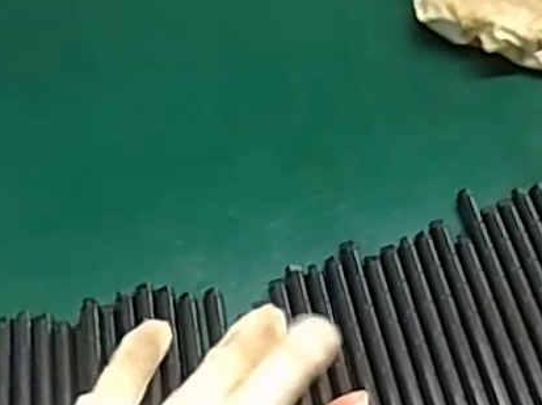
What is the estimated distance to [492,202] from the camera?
33.9 centimetres

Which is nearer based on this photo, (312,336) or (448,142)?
(312,336)

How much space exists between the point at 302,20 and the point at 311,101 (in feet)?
0.168

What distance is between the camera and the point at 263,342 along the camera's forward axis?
302 mm

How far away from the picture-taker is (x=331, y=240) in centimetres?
34.2

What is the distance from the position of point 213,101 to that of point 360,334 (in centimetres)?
14.5

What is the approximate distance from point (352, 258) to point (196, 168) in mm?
90

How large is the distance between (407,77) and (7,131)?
18.8 cm

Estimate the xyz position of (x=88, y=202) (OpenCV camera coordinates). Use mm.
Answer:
(-80, 0, 373)

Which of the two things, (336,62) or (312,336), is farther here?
(336,62)

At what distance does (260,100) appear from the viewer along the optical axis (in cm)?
39.2

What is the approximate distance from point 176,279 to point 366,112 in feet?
0.389

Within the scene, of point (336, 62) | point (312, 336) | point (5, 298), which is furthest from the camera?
point (336, 62)

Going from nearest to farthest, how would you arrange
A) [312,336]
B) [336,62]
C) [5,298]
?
1. [312,336]
2. [5,298]
3. [336,62]

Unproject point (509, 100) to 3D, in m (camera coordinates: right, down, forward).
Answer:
(0.113, -0.049, 0.373)

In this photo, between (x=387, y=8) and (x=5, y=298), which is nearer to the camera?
(x=5, y=298)

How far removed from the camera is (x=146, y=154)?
38.3 centimetres

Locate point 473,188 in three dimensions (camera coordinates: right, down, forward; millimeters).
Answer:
(88, -7, 344)

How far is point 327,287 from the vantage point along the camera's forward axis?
0.325 metres

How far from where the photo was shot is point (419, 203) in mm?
344

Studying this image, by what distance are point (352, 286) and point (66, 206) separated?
136 mm

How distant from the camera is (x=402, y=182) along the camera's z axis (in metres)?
0.353

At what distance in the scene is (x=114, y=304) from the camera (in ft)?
1.083
